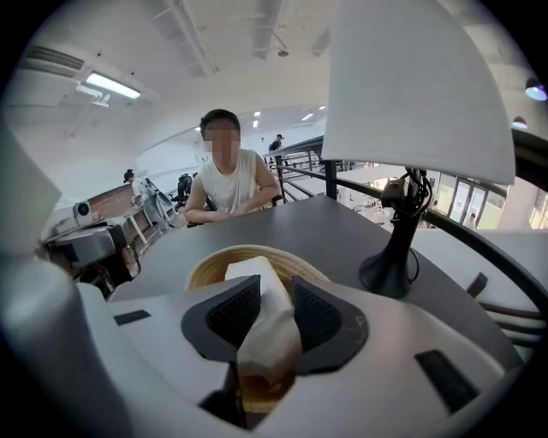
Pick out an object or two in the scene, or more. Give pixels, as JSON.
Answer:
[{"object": "packet", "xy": [267, 333]}]

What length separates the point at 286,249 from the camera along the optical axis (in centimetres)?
31.3

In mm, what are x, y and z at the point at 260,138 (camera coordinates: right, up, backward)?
(-481, 2642, -3994)

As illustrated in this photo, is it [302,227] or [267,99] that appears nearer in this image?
[302,227]

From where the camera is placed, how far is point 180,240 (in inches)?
17.71

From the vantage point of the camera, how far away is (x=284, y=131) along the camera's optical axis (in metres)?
3.988

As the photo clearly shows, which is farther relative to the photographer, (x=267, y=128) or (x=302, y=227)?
(x=267, y=128)

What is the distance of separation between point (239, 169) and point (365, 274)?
0.702m

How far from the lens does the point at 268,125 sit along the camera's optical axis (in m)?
3.802

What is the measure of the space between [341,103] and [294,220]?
0.364m

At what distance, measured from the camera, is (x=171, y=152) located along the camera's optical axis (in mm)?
3431

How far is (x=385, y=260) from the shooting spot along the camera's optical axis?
6.43 inches

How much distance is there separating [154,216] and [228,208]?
364.7 cm

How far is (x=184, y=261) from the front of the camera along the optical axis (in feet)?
1.092

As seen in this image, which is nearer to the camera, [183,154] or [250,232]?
[250,232]

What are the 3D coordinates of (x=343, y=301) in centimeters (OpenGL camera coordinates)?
(4.1, -5.1, -6.3)

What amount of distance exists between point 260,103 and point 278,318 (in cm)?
367.0

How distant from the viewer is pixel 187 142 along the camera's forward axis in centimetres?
389.0
